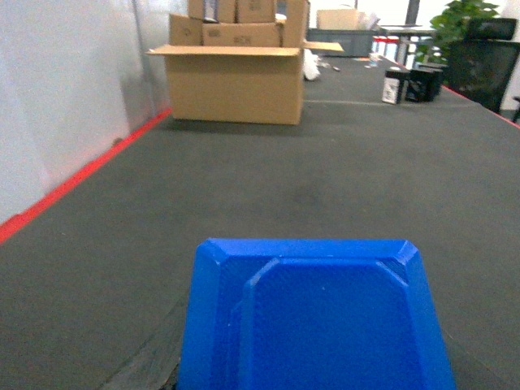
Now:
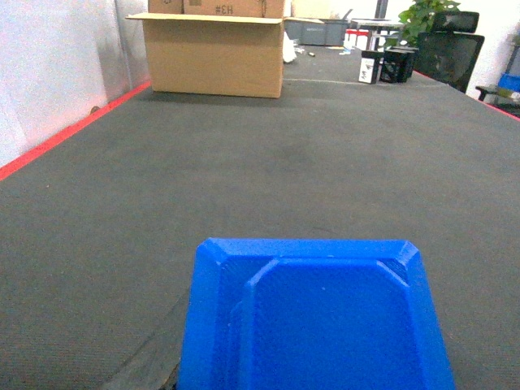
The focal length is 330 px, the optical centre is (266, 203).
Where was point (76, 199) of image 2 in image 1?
[88, 250]
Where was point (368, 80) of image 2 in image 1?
[392, 101]
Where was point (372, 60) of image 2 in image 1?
[396, 80]
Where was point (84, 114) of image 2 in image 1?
[107, 147]
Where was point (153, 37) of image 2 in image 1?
[173, 70]
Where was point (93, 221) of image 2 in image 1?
[101, 277]
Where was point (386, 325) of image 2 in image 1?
on the gripper
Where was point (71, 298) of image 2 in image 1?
[70, 371]
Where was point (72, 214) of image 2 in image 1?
[83, 269]
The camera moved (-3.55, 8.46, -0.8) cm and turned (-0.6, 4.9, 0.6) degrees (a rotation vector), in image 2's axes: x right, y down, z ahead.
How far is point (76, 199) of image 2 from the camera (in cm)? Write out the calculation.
Same point in image 1: (88, 250)
Lens distortion: small
With the camera's turn undone = (88, 250) rotated by (0.6, -4.9, -0.6) degrees = (51, 251)
Shift in y = 251 - 199 = 52 px
Pixels from centre = 251 - 203 = 48 px
Depth = (focal length * move down - pixels from centre * move ahead) / shift = (330 * 8.46 - 48 * (-0.8)) / 52 = (2791.8 - (-38.4)) / 52 = 2830.2 / 52 = 54.4 cm
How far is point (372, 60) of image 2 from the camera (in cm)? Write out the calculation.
Same point in image 1: (396, 80)
Lens distortion: small
With the camera's turn undone = (396, 80) rotated by (0.6, -4.9, -0.6) degrees = (364, 79)
Shift in y = 79 - 60 = 19 px
Pixels from centre = 79 - 203 = -124 px
Depth = (focal length * move down - pixels from centre * move ahead) / shift = (330 * 8.46 - (-124) * (-0.8)) / 19 = (2791.8 - 99.2) / 19 = 2692.6 / 19 = 141.7 cm
